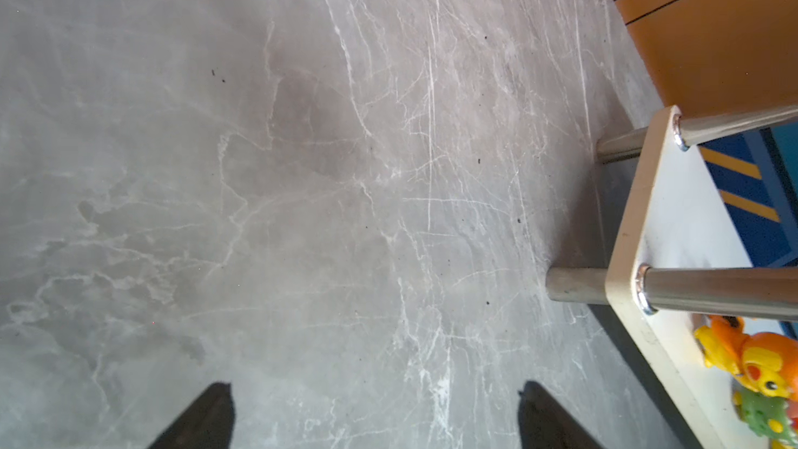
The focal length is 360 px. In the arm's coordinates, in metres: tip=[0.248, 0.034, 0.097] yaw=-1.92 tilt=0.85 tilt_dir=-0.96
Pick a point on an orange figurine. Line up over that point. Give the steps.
Orange figurine: pixel (773, 365)
Spot straight below the gripper: (265, 348)
Gap right in the picture ≈ 0.285 m
Gap up in the picture ≈ -0.023 m
Picture right, in the arm's axes = (cos(yaw), sin(yaw)) = (cos(-1.92), sin(-1.92)) = (-0.342, -0.940)
Picture up, in the arm's axes = (-sin(yaw), cos(yaw)) = (0.940, -0.342)
Move = gap right × picture right + gap up × picture up = 0.285 × (-0.342, -0.940) + (-0.023) × (0.940, -0.342) = (-0.119, -0.260) m
Target = tip + move = (0.248, 0.034) + (-0.119, -0.260) = (0.129, -0.226) m
Length of the move = √((-0.119)² + (-0.260)²) = 0.286 m
Lined up before moving (within 0.02 m)? 0.286 ≥ 0.02, so no
